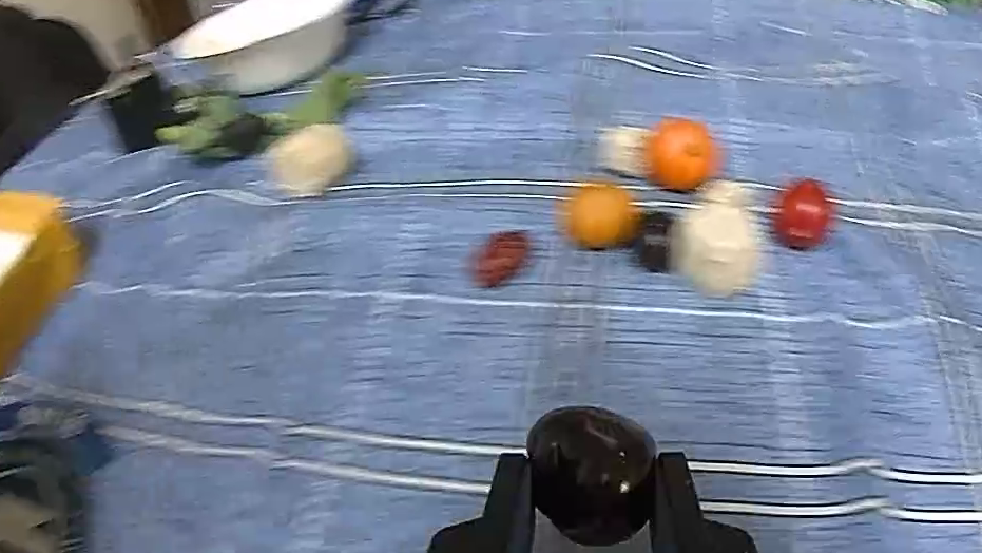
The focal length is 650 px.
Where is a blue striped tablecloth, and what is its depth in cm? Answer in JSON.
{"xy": [911, 355], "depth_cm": 23.0}
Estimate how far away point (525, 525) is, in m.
0.09
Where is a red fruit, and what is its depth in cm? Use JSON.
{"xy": [803, 212], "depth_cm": 26.4}
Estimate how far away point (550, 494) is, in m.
0.11
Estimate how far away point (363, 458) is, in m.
0.21
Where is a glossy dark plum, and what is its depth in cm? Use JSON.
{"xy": [592, 476], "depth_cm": 10.8}
